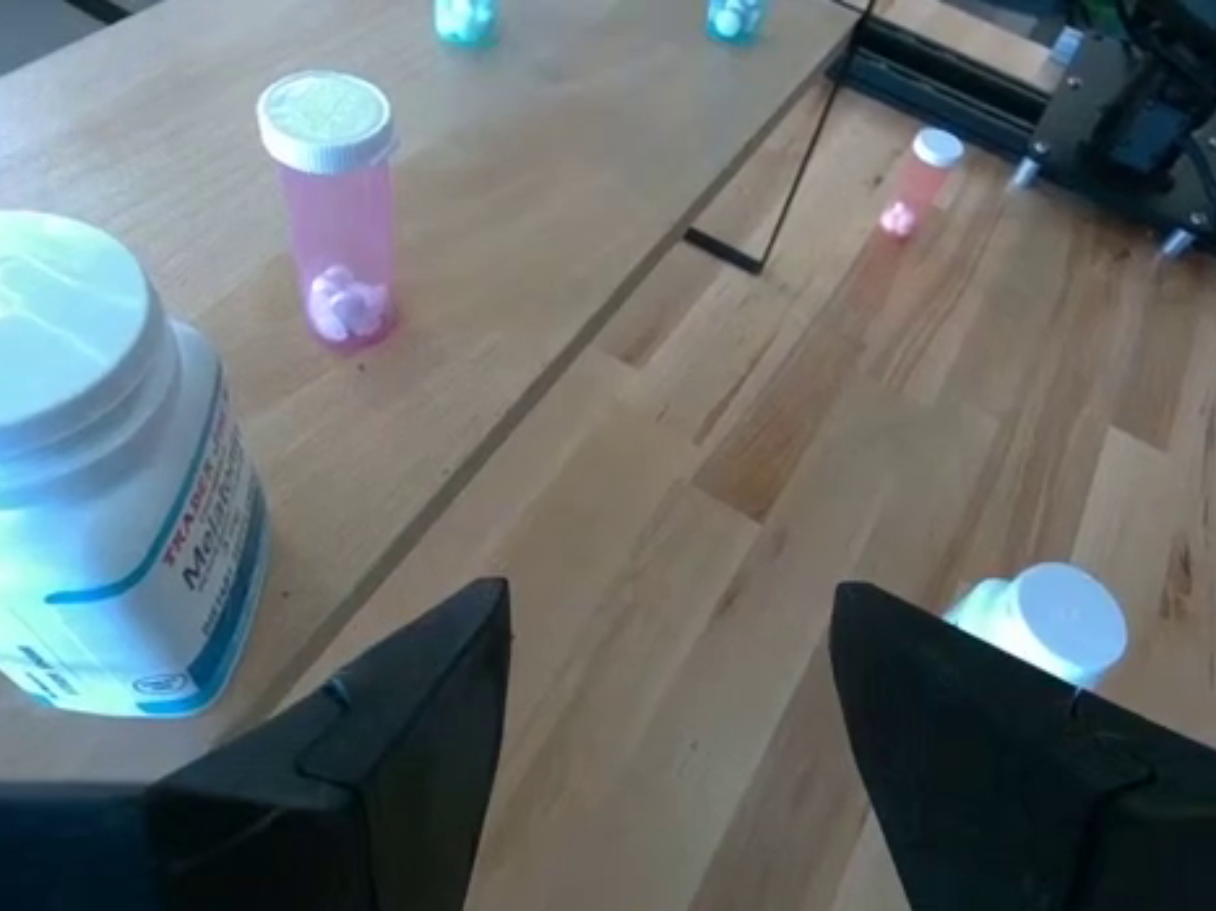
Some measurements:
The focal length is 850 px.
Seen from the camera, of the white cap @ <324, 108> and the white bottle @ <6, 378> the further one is the white cap.
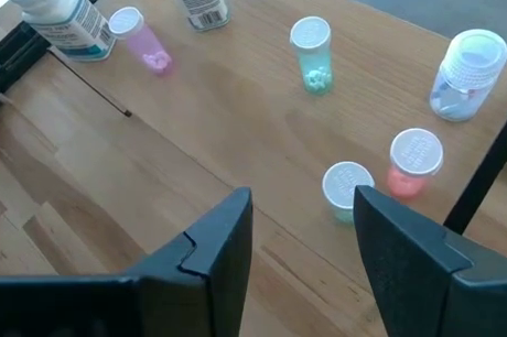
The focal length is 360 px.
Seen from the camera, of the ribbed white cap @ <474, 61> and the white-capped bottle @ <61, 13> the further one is the white-capped bottle.
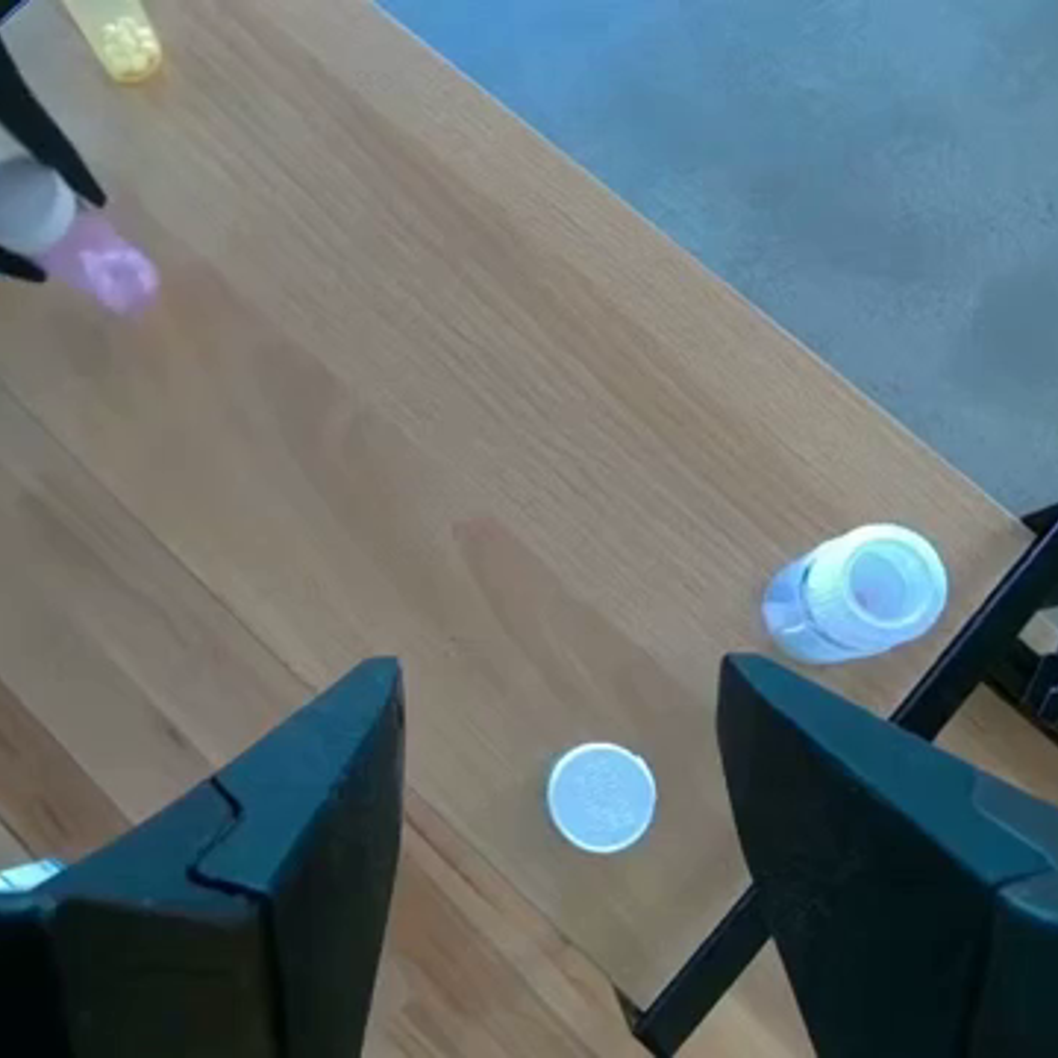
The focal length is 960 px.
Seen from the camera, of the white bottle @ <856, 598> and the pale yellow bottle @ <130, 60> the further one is the pale yellow bottle.
